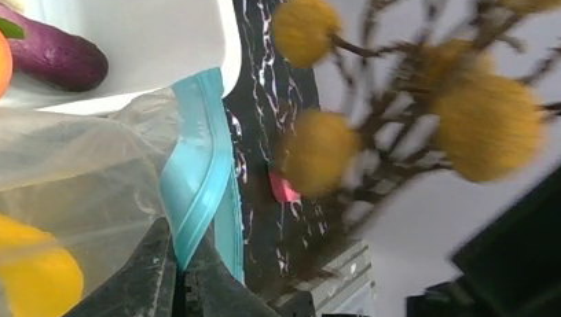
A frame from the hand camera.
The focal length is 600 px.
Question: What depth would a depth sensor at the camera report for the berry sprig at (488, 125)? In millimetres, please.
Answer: approx. 134 mm

